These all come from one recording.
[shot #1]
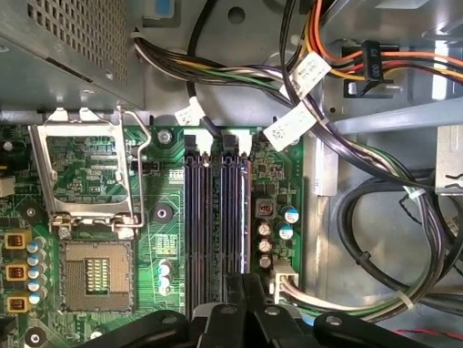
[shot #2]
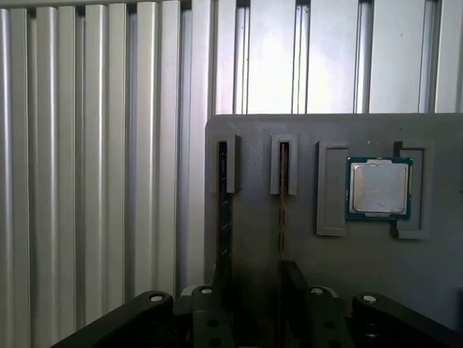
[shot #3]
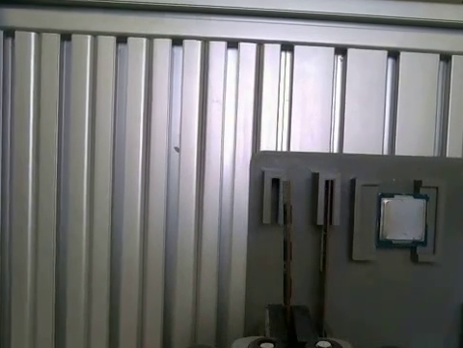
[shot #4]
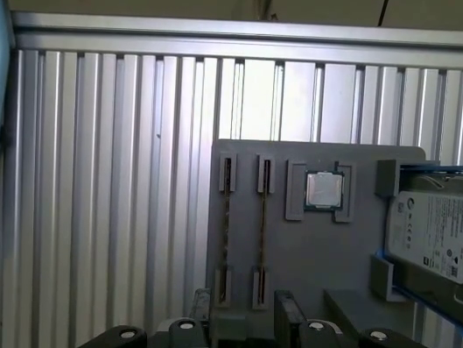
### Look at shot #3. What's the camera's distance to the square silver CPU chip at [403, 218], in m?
Looks like 0.256 metres.

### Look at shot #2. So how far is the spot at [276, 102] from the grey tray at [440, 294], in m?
It's about 0.159 metres.

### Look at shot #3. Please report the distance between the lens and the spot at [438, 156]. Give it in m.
0.269 metres, roughly.

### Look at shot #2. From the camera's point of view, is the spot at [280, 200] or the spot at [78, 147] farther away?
Probably the spot at [78, 147].

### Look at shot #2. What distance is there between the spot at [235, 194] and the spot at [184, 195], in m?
Roughly 0.038 metres.

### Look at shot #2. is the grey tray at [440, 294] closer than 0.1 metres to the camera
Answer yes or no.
no

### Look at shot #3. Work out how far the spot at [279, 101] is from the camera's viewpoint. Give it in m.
Roughly 0.280 metres.

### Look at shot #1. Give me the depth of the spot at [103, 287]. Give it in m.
The depth is 0.206 metres.

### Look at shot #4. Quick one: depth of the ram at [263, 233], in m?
0.337 metres, roughly.

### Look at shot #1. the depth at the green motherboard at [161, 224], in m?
Close to 0.205 metres.

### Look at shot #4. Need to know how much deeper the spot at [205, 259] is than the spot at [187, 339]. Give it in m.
The gap is 0.248 metres.

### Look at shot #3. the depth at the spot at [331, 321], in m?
0.268 metres from the camera.

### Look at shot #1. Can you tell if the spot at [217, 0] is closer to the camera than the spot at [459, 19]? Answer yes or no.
no

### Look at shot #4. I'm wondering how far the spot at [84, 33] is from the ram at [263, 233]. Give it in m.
Roughly 0.266 metres in a straight line.

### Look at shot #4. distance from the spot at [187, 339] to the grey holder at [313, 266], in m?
The distance is about 0.264 metres.

